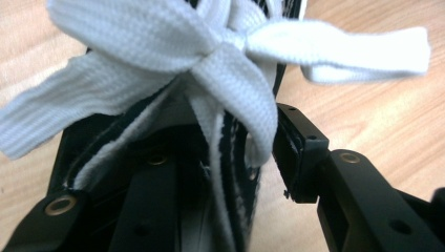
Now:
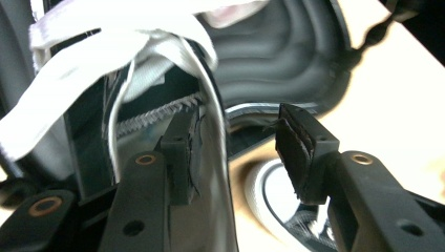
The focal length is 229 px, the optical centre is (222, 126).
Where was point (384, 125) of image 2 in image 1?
out of view
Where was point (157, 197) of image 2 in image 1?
on the gripper
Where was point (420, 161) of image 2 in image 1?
out of view
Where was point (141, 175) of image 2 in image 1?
on the gripper
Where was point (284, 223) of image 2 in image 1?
out of view
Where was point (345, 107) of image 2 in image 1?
out of view
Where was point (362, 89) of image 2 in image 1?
out of view
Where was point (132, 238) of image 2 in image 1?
on the gripper
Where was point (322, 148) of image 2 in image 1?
on the gripper
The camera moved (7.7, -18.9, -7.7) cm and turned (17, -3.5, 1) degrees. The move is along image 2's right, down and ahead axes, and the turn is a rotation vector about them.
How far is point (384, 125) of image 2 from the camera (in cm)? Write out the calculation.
Same point in image 1: out of view, so can't triangulate
Depth by eye ~ 31.5 cm
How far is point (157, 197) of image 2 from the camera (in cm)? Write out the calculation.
Same point in image 1: it moves with the camera, so can't triangulate
Depth by eye ~ 5.8 cm
